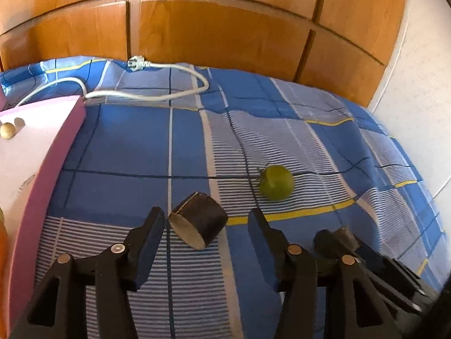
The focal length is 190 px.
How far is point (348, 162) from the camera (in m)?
0.219
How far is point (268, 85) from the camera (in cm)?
33.4
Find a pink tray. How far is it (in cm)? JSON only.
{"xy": [60, 159], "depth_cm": 14.6}
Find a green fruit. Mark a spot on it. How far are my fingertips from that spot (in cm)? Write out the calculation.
Where the fingertips would meet: pixel (205, 210), depth: about 13.1 cm
Green fruit: pixel (277, 182), depth: about 15.5 cm
Forward = object depth - fingertip depth = 15.5 - 13.1 = 2.4 cm
Right of the fingertips: about 6.2 cm
Down from the fingertips: about -1.6 cm
Distance = sqrt(forward^2 + right^2 + down^2) = sqrt(2.4^2 + 6.2^2 + (-1.6)^2) = 6.8 cm
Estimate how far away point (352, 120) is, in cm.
28.3
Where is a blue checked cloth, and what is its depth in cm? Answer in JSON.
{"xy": [132, 146], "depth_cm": 18.7}
